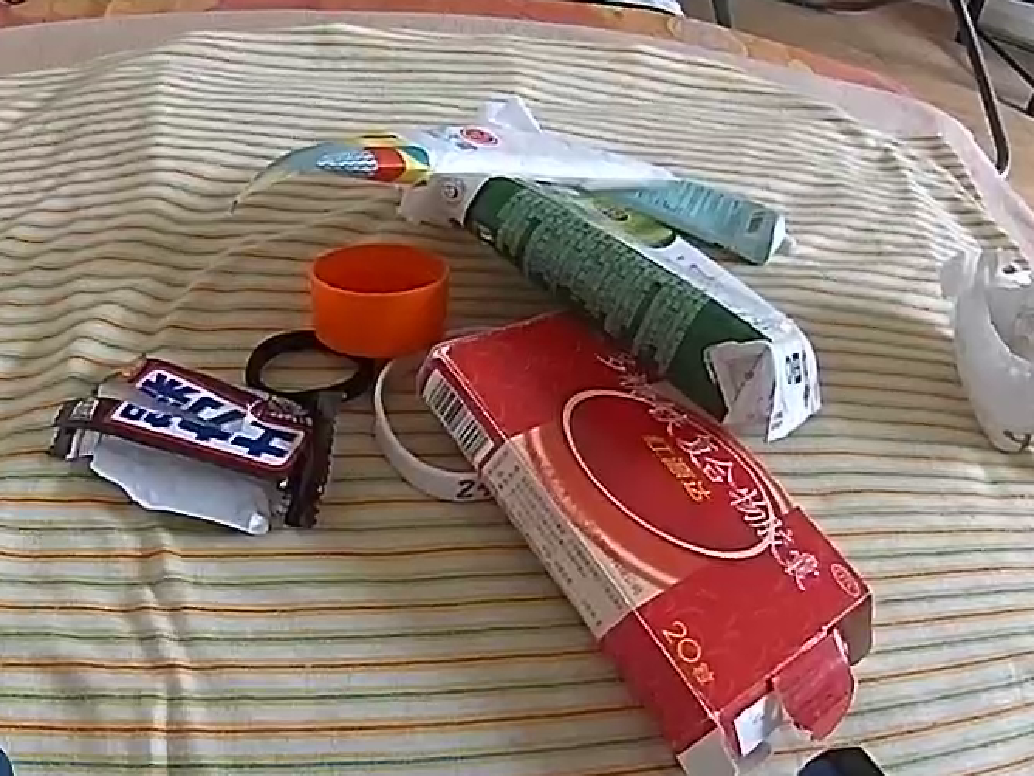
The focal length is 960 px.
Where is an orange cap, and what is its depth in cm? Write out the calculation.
Position in the image: (373, 298)
Edges: (308, 304), (449, 304)
Size in pixels = 449 - 308 = 141 px
True size ≈ 4.5 cm
Depth = focal length · true size / size in pixels = 960 · 4.5 / 141 = 30.6 cm
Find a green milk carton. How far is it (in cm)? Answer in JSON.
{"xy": [636, 293], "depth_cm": 28.0}
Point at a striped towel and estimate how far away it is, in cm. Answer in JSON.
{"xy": [327, 742], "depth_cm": 23.7}
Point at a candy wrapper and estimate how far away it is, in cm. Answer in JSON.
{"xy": [197, 440], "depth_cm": 27.5}
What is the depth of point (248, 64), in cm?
43.8
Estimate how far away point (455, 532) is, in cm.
28.3
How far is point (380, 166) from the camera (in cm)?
29.9
